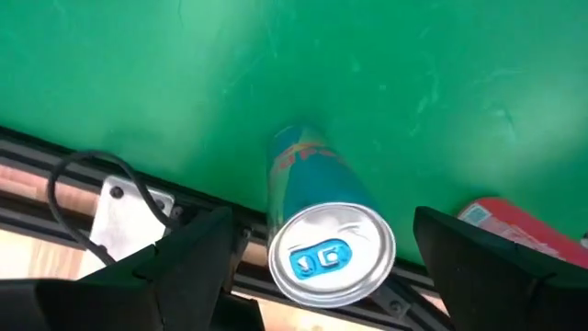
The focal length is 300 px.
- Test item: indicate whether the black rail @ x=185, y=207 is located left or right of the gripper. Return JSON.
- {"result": "left"}
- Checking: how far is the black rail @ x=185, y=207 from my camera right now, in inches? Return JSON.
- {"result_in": 9.0}
